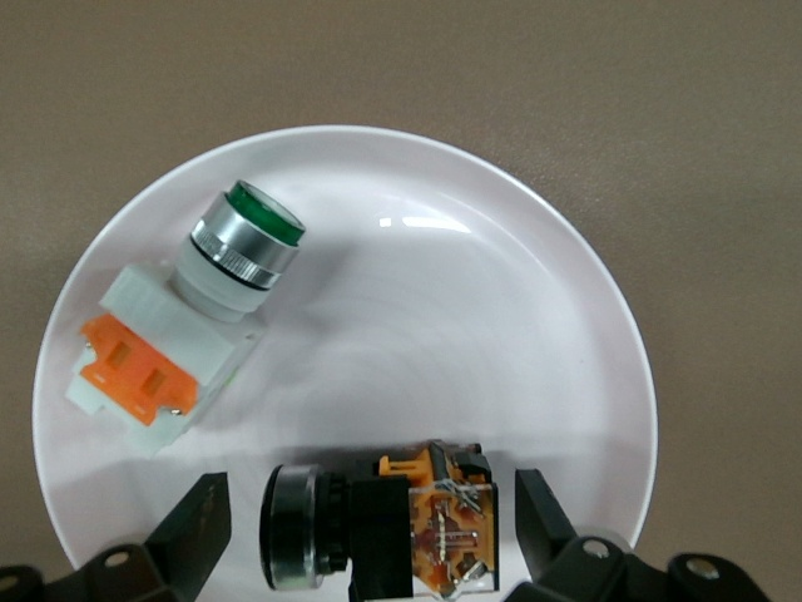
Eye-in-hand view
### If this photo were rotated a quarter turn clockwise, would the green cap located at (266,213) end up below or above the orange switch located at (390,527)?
Above

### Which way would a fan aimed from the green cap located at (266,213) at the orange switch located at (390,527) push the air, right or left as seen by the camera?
Right

